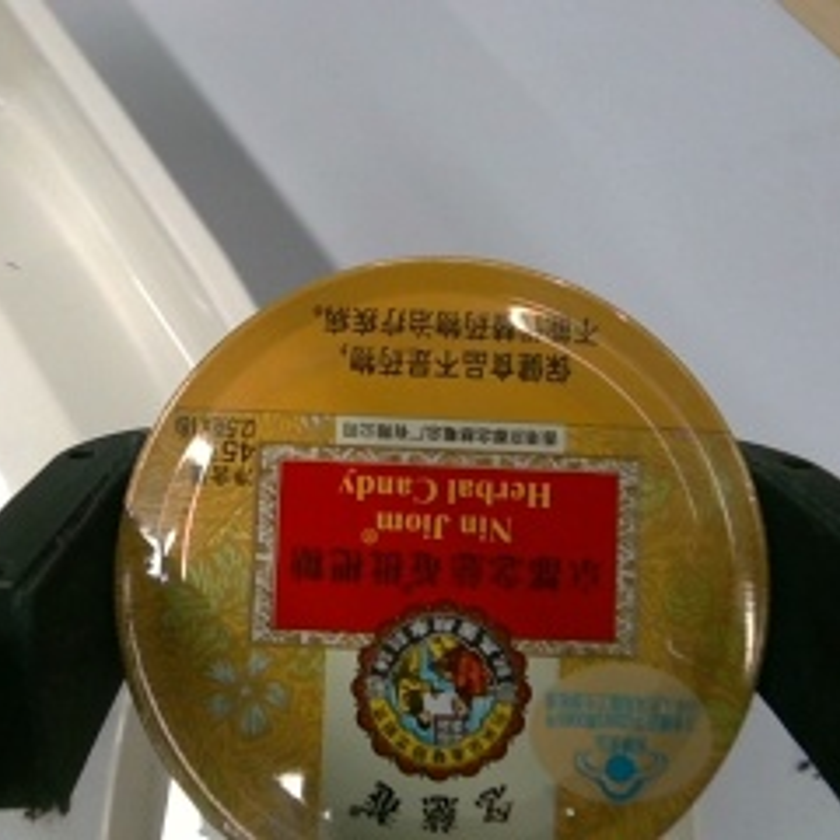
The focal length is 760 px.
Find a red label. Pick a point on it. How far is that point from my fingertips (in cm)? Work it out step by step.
Where the fingertips would meet: pixel (408, 478), depth ~ 11.2 cm
Red label: pixel (404, 533), depth ~ 7.9 cm
Ahead = object depth - fingertip depth = 7.9 - 11.2 = -3.3 cm
Right of the fingertips ~ -0.3 cm
Down from the fingertips ~ 0.3 cm
Straight-line distance = sqrt(ahead**2 + right**2 + down**2) = sqrt((-3.3)**2 + (-0.3)**2 + 0.3**2) = 3.3 cm
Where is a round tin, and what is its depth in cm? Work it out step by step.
Location: (446, 565)
Edge pixels: (120, 547), (761, 547)
Size in pixels = 761 - 120 = 641 px
Real size ~ 6.7 cm
Distance from the camera = focal length * real size / size in pixels = 760 * 6.7 / 641 = 7.9 cm
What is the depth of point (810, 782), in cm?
23.8
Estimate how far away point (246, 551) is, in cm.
7.9
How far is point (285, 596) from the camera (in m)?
0.08
